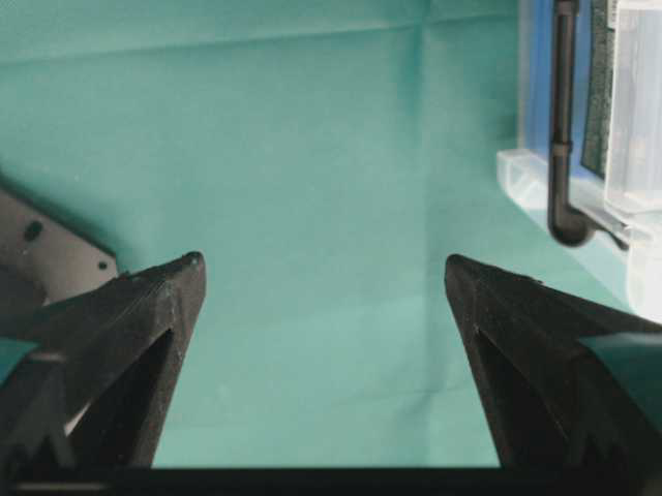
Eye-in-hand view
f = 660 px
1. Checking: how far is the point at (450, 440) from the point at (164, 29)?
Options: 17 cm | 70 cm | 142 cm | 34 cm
34 cm
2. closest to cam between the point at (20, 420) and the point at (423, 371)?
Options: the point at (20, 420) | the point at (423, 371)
the point at (20, 420)
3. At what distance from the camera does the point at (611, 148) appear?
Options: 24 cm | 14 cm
24 cm
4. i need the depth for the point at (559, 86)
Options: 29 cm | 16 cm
29 cm
